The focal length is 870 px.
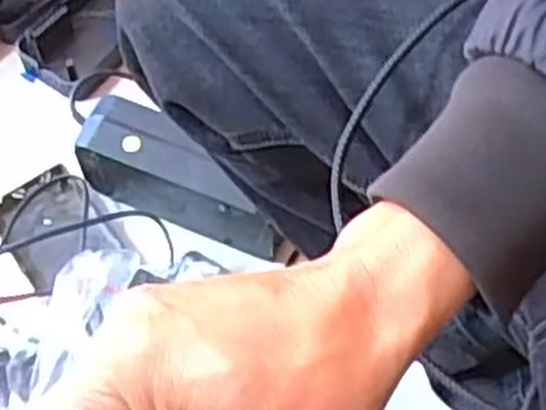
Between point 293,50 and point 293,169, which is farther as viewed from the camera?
point 293,169

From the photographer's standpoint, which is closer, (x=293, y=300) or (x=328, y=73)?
(x=293, y=300)

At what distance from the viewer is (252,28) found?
0.474 meters

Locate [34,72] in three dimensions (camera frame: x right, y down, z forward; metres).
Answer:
(-0.264, -0.147, 0.959)

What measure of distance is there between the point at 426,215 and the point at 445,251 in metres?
0.013

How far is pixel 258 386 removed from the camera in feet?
0.874

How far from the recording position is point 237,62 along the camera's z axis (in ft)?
1.557

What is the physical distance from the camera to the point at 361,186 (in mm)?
469

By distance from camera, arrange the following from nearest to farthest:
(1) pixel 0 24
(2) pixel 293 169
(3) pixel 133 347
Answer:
(3) pixel 133 347 < (2) pixel 293 169 < (1) pixel 0 24

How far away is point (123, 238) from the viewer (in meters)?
0.836

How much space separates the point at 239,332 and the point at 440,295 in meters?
0.067

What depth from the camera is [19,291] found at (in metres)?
0.821

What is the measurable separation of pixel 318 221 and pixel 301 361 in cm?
30.0

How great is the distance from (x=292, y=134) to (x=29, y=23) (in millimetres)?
584

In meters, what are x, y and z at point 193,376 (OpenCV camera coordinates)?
(-0.024, 0.051, 0.265)

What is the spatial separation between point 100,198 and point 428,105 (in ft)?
1.716

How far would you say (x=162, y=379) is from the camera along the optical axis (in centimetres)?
26.7

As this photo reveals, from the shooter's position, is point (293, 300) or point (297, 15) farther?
point (297, 15)

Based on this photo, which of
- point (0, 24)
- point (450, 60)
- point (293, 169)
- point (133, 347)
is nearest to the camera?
point (133, 347)

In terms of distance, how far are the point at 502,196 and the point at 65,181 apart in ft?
2.209

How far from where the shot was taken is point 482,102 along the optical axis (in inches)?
12.19

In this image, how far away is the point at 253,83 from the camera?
0.475m

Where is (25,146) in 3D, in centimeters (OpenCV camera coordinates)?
(-26.1, -6.2, 91.9)
